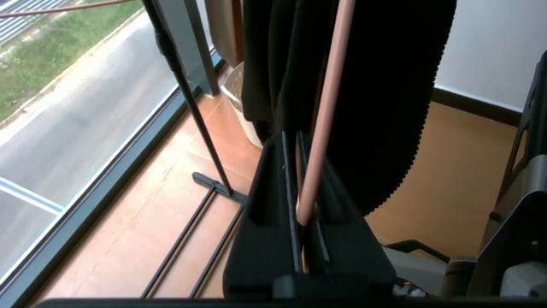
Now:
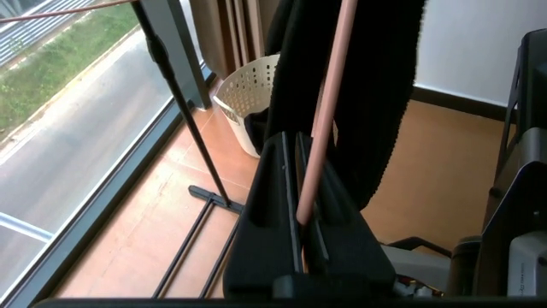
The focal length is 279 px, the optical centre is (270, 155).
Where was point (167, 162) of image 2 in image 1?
[172, 148]
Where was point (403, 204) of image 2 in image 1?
[406, 205]
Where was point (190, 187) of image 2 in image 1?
[193, 174]
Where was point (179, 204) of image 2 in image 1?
[183, 190]
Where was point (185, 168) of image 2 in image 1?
[190, 154]
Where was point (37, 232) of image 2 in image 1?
[47, 204]
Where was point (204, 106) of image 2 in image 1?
[212, 93]
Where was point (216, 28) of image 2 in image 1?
[229, 14]
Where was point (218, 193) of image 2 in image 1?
[221, 182]
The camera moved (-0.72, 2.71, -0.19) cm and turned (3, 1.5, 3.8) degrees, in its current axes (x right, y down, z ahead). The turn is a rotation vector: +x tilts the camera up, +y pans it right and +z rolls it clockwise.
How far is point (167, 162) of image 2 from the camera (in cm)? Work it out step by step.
Same point in image 1: (172, 148)
Lens distortion: small
With the camera's turn undone = (172, 148) rotated by (-3, -1.5, -3.8) degrees = (164, 169)
Shift in y = 169 − 162 = 7 px, too small to triangulate
Depth by eye ≈ 135.6 cm
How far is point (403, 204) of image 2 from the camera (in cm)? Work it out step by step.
Same point in image 1: (406, 205)
Lens distortion: small
With the camera's turn undone = (406, 205) rotated by (-3, -1.5, -3.8) degrees = (402, 211)
Shift in y = 211 − 204 = 7 px, too small to triangulate
Depth by eye ≈ 117.9 cm
